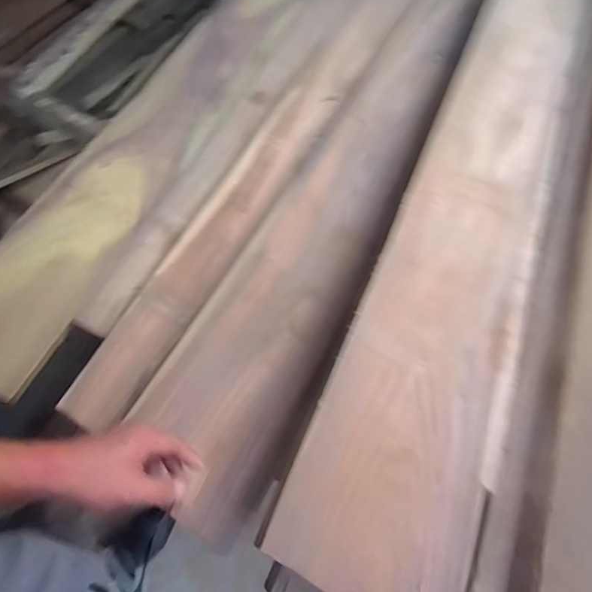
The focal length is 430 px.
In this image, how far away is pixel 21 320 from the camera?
731 mm

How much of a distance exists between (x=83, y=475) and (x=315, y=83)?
99.2cm

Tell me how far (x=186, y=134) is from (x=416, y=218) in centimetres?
57.2

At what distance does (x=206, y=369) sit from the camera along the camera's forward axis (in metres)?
0.726

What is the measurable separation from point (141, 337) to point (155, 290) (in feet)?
0.301

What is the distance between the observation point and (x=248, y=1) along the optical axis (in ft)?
3.839

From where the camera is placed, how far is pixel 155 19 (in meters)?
1.669

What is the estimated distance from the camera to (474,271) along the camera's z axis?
76.0cm

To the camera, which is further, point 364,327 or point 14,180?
point 14,180

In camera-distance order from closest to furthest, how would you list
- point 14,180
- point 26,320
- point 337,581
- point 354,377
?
point 337,581, point 354,377, point 26,320, point 14,180

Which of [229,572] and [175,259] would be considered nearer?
[175,259]

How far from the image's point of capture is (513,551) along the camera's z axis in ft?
2.347

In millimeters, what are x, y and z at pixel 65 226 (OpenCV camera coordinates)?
(-461, -137, 810)

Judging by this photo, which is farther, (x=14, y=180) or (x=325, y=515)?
(x=14, y=180)

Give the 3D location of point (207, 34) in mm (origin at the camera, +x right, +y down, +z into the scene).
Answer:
(-239, -709, 1076)

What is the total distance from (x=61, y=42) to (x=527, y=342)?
4.119 ft

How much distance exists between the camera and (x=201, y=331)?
2.442 ft

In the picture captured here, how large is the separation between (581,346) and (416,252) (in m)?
0.319

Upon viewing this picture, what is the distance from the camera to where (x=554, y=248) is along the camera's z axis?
89.3cm

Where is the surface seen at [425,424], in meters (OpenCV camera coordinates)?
(0.177, 0.176, 0.664)

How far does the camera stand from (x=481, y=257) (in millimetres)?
775

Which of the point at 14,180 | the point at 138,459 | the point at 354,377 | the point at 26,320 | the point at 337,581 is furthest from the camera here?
the point at 14,180

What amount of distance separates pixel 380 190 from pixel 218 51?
0.588 meters
